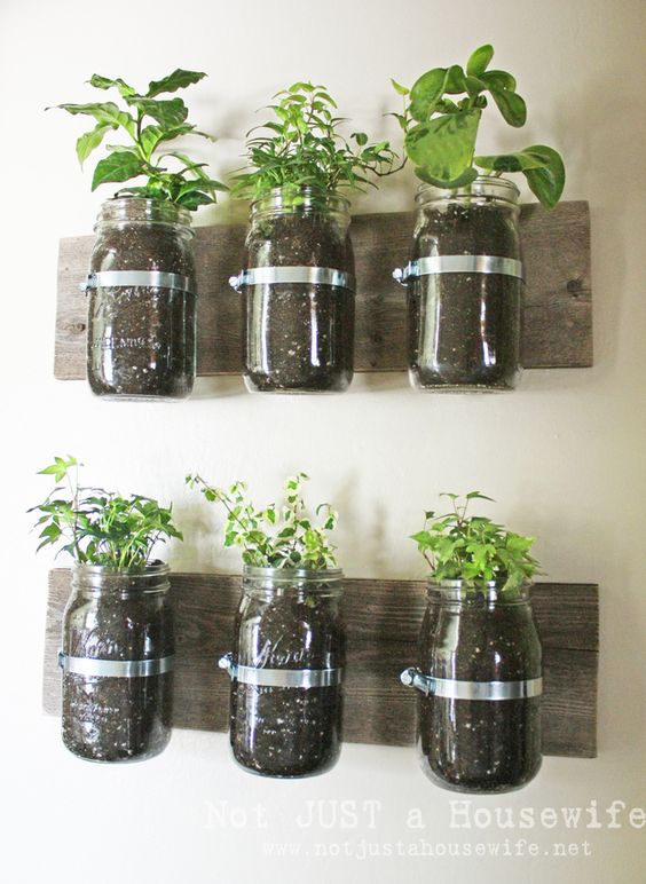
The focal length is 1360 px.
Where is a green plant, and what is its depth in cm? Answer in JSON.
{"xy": [148, 140], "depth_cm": 125.9}
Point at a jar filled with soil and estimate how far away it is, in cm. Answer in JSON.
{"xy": [465, 287], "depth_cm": 112.2}
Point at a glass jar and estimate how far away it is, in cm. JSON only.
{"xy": [478, 688], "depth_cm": 108.1}
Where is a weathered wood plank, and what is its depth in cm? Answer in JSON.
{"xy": [369, 656], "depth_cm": 120.4}
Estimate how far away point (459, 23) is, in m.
1.245
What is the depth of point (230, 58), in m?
1.303
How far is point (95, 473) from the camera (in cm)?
131.7
